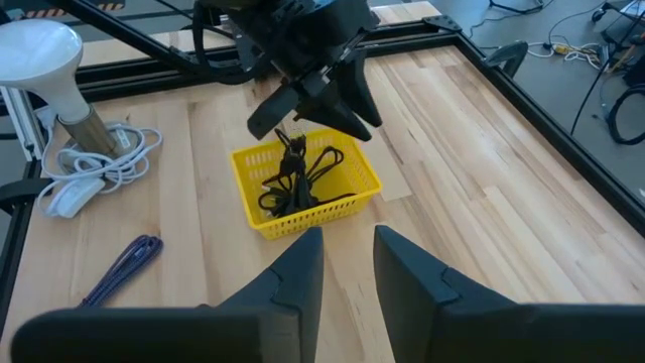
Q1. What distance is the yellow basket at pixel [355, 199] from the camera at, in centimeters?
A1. around 36 centimeters

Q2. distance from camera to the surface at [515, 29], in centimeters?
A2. around 238 centimeters

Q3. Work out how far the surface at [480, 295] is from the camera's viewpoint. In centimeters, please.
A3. around 6 centimeters

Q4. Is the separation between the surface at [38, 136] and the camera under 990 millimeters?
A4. yep

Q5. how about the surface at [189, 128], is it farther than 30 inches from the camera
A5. nope

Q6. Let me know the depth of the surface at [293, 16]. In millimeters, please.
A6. around 284 millimeters

